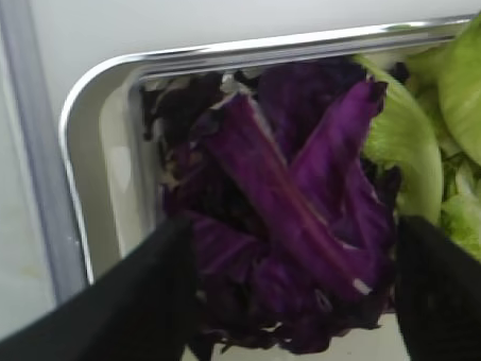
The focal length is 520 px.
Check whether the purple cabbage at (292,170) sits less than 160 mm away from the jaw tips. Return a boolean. true
